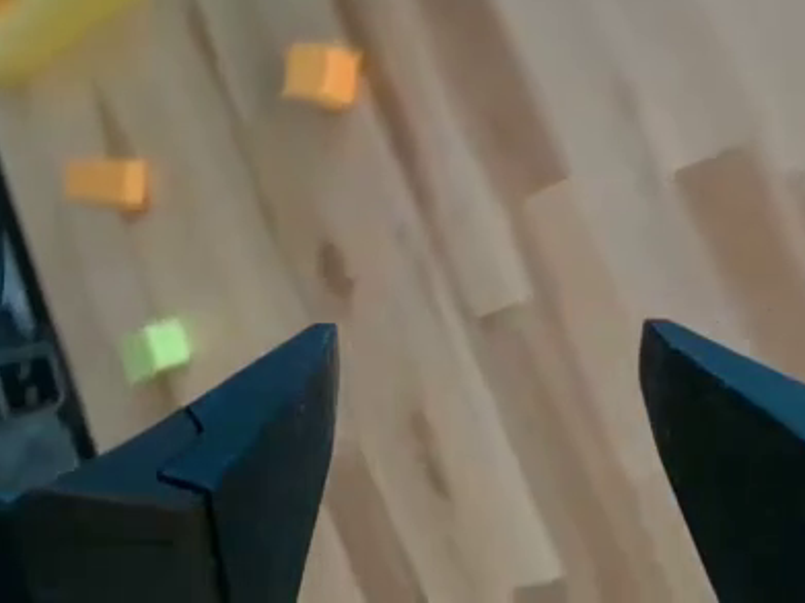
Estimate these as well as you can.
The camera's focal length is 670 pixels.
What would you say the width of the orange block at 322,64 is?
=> 1.6 inches
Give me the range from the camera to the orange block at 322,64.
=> 14.4 inches
